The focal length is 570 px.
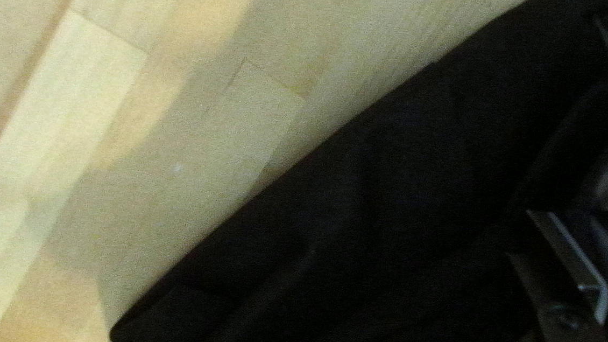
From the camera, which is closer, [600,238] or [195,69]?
[600,238]

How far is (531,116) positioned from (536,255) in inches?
4.13

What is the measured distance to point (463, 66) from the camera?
22.7 centimetres

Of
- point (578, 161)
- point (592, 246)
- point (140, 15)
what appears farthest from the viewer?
point (578, 161)

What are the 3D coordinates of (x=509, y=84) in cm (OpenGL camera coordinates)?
(8.4, 3.5, -22.9)

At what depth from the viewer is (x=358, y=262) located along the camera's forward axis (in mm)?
233

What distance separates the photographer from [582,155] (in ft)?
0.748

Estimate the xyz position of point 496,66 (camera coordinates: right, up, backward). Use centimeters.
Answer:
(7.8, 4.2, -22.8)

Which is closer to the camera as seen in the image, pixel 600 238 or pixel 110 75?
pixel 600 238

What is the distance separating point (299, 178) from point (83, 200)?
0.275 feet

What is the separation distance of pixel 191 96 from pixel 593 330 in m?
0.162

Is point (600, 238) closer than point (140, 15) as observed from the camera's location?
Yes

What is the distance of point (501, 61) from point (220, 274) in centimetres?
14.4

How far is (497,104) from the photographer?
0.754 feet

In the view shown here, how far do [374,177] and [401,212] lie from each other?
0.019m

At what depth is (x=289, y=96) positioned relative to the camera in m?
0.226

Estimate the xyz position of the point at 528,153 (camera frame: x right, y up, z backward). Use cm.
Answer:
(9.4, 0.7, -23.3)

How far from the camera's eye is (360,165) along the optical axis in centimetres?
22.6

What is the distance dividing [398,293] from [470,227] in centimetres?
4.2

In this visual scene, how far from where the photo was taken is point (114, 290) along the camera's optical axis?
0.236 m

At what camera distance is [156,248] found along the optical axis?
234 mm

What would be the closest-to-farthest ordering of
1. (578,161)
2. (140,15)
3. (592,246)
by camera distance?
(592,246) < (140,15) < (578,161)

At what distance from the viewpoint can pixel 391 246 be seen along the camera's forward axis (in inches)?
9.23
